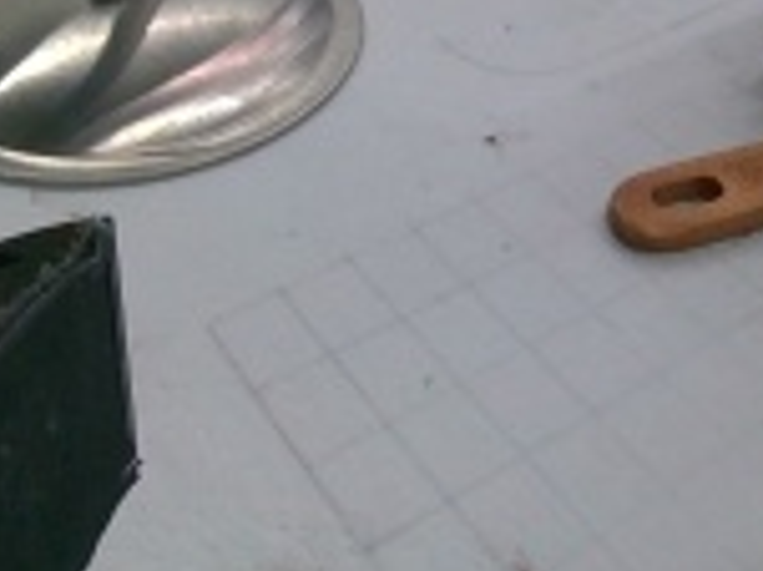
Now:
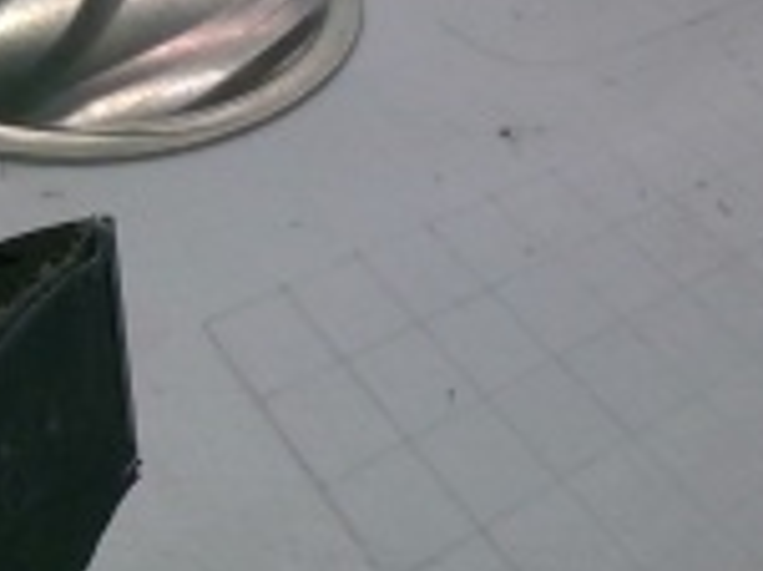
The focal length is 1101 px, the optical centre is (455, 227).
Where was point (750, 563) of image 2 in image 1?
[697, 526]
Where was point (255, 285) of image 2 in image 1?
[255, 289]
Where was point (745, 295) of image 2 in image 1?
[710, 282]
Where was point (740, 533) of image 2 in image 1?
[689, 499]
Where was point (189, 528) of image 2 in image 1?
[189, 504]
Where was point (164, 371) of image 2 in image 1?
[171, 368]
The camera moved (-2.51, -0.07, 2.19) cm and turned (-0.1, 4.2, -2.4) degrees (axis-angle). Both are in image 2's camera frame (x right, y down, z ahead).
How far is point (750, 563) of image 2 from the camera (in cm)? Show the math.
In image 1: (697, 526)
Lens distortion: small
Without the rotation = (697, 526) rotated by (0.1, -4.2, 2.4) degrees = (601, 528)
Disparity in x = 601 − 750 = -149 px
Pixels from centre = 601 − 455 = 146 px
Depth = (focal length × move right − pixels from centre × move ahead) / disparity = (1101 × (-2.51) − 146 × 2.19) / (-149) = (-2763.51 − 319.74) / (-149) = -3083.25 / (-149) = 20.7 cm
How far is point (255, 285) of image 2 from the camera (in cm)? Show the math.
In image 1: (255, 289)
Lens distortion: small
Without the rotation = (255, 289) rotated by (0.1, -4.2, 2.4) degrees = (168, 278)
Disparity in x = 168 − 255 = -87 px
Pixels from centre = 168 − 455 = -287 px
Depth = (focal length × move right − pixels from centre × move ahead) / disparity = (1101 × (-2.51) − (-287) × 2.19) / (-87) = (-2763.51 − (-628.53)) / (-87) = -2134.98 / (-87) = 24.5 cm
